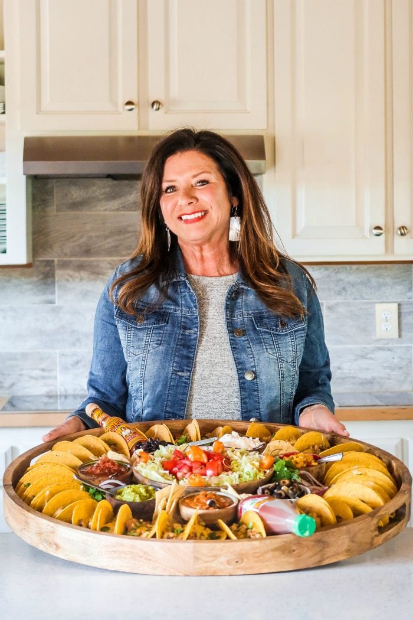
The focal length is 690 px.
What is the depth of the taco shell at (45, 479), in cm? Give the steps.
Edge pixels: (16, 492), (71, 468)
Real size: about 10.0 cm
Size in pixels = sqrt((71 - 16)^2 + (492 - 468)^2) = 60 px
Distance from the camera = focal length * real size / size in pixels = 690 * 10.0 / 60 = 115.0 cm
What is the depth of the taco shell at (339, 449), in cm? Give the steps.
Edge pixels: (320, 454), (363, 448)
Real size: about 8.4 cm
Size in pixels = sqrt((363 - 320)^2 + (454 - 448)^2) = 43 px
Distance from the camera = focal length * real size / size in pixels = 690 * 8.4 / 43 = 134.8 cm
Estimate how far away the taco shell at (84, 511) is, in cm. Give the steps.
Edge pixels: (91, 498), (79, 526)
Real size: about 4.3 cm
Size in pixels = sqrt((91 - 79)^2 + (526 - 498)^2) = 30 px
Distance from the camera = focal length * real size / size in pixels = 690 * 4.3 / 30 = 98.9 cm
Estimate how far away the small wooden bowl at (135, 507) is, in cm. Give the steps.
Edge pixels: (106, 497), (155, 506)
Real size: about 7.3 cm
Size in pixels = sqrt((155 - 106)^2 + (506 - 497)^2) = 50 px
Distance from the camera = focal length * real size / size in pixels = 690 * 7.3 / 50 = 100.7 cm
